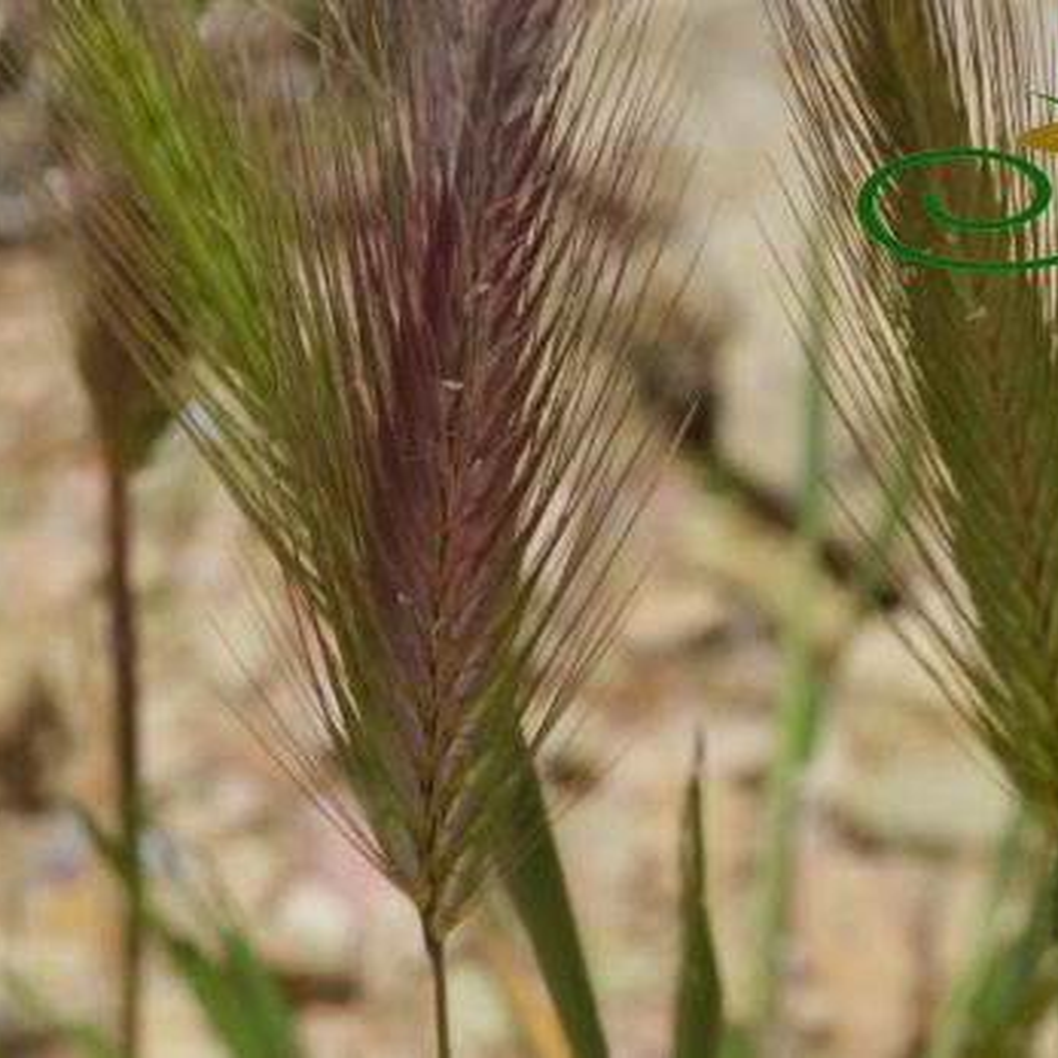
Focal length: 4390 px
- the stone near (904, 754) camera range: 457 millimetres
